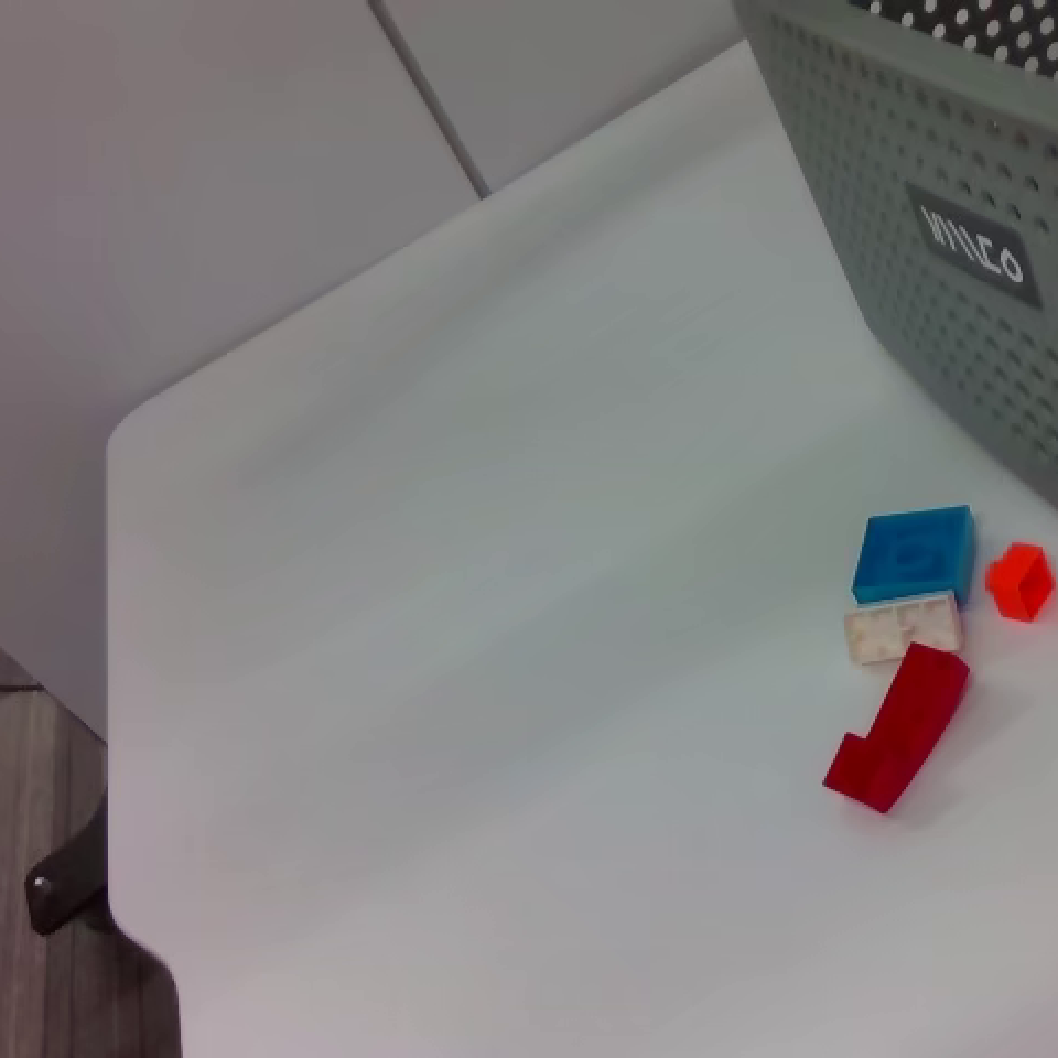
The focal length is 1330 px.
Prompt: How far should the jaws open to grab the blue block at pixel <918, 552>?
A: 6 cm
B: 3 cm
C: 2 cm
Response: B: 3 cm

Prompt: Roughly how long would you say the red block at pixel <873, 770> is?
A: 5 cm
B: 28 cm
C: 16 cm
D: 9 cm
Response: A: 5 cm

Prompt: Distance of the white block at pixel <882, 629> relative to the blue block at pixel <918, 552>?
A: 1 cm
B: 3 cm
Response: B: 3 cm

